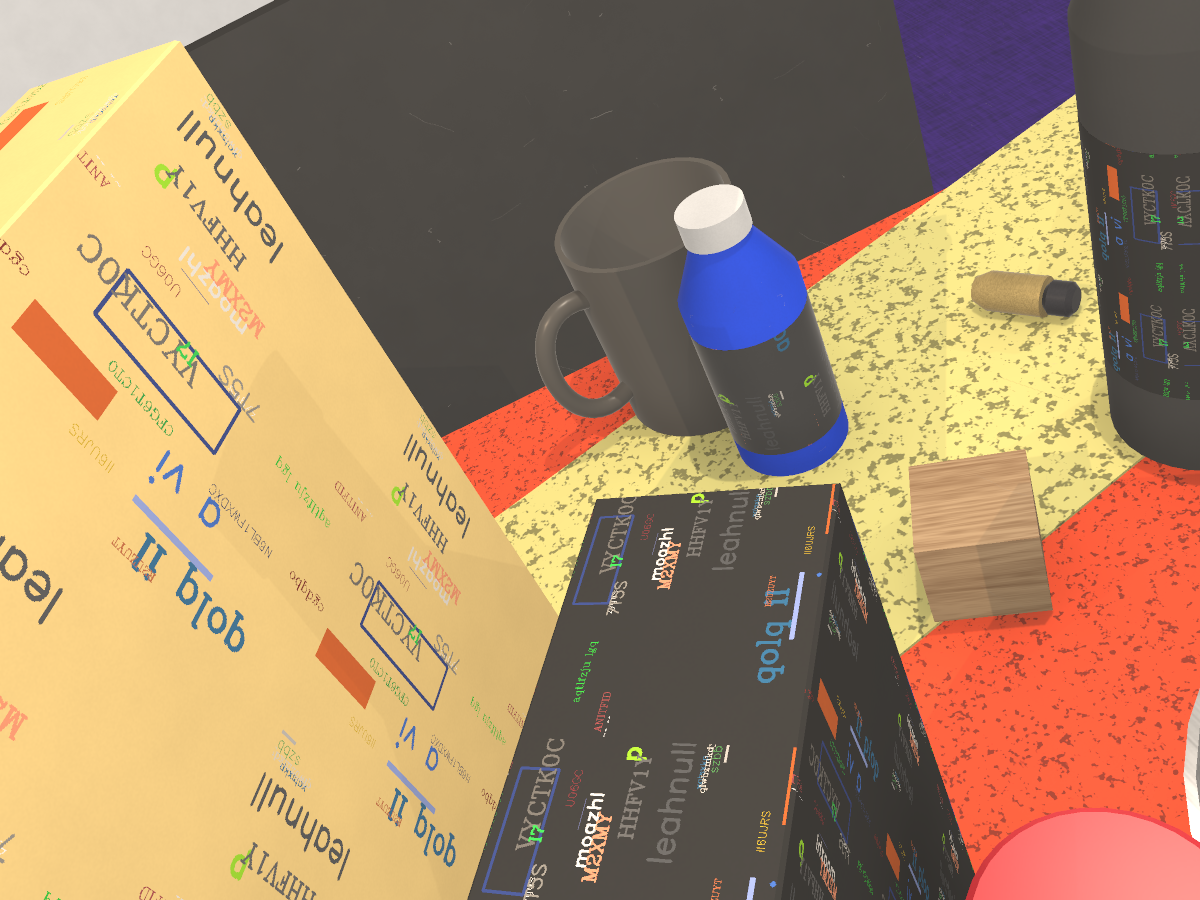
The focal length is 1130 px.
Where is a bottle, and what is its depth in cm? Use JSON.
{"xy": [757, 337], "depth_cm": 48.0}
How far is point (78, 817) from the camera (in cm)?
23.3
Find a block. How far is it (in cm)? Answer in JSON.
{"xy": [978, 537], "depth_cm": 41.7}
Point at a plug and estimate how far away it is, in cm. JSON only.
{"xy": [1025, 294], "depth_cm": 53.8}
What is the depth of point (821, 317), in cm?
60.8
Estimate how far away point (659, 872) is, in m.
0.19
